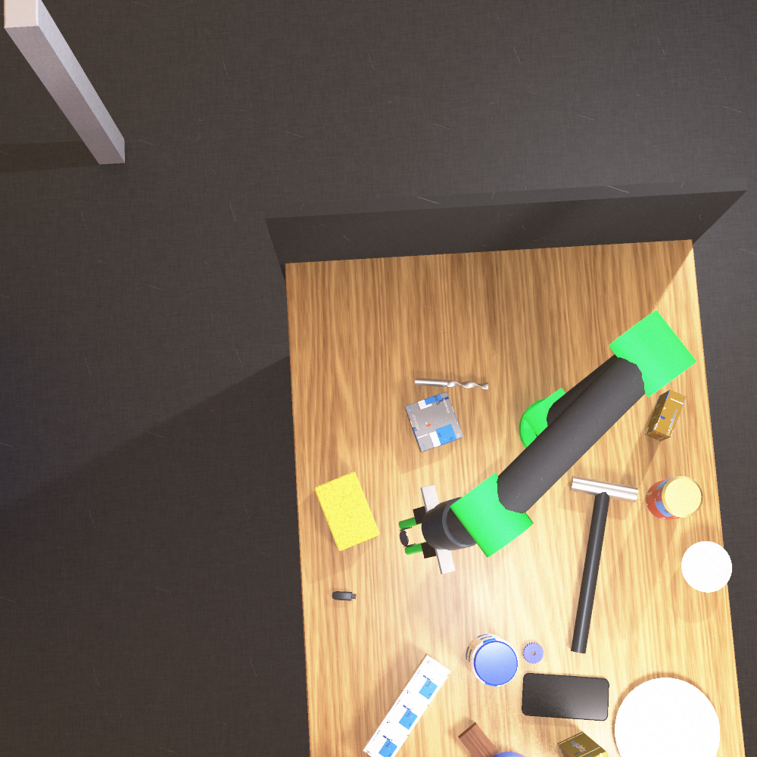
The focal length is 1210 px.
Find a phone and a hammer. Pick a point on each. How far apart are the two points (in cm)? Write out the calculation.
Phone: at (565, 696), depth ≈ 198.9 cm
Hammer: at (594, 548), depth ≈ 200.8 cm
Difference in the image plane ≈ 24.7 cm
Depth difference = 200.8 - 198.9 = 1.9 cm
Straight-line distance = sqrt(difference in the image plane^2 + depth difference^2) = sqrt(24.7^2 + 1.9^2) = 24.8 cm
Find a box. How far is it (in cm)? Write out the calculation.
Location: (665, 415)
Opposite edges: (656, 438), (674, 392)
Apparent size = sqrt((674 - 656)^2 + (438 - 392)^2) = 49 px
Actual size ≈ 8.3 cm
Distance = focal length * actual size / apparent size = 1210 * 8.3 / 49 = 205.0 cm
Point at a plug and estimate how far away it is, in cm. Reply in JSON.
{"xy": [343, 596], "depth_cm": 201.2}
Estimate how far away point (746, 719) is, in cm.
288.9
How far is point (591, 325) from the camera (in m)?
2.090
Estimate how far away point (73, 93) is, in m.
2.621
